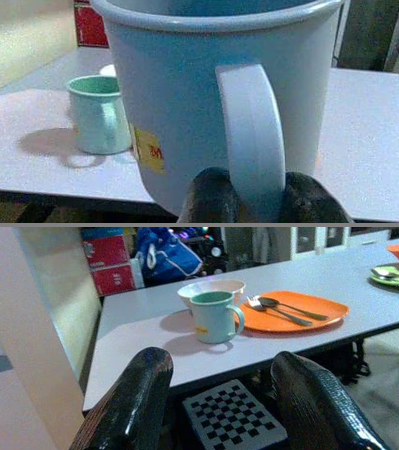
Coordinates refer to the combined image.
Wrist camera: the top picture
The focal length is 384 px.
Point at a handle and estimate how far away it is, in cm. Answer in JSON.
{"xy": [251, 145], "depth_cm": 8.3}
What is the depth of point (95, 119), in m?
0.431
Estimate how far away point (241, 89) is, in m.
0.086
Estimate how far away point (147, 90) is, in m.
0.111
